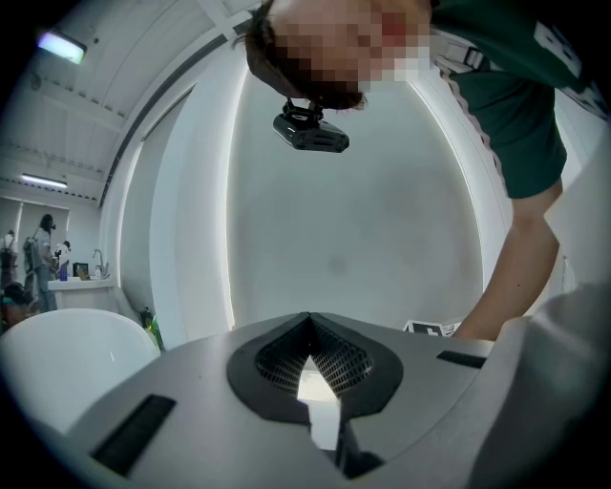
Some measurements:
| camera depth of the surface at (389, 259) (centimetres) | 34 |
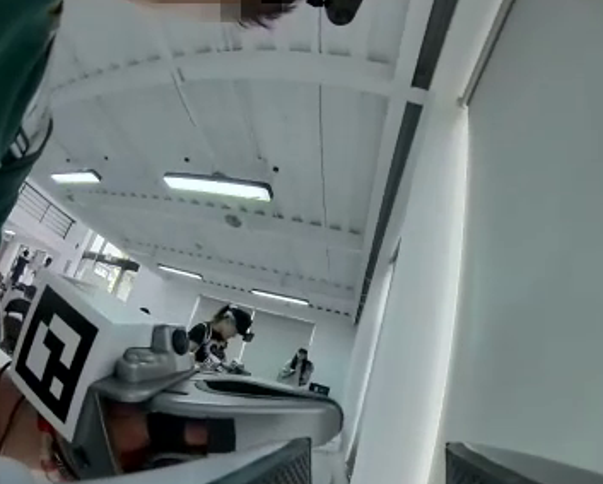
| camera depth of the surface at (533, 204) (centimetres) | 36 |
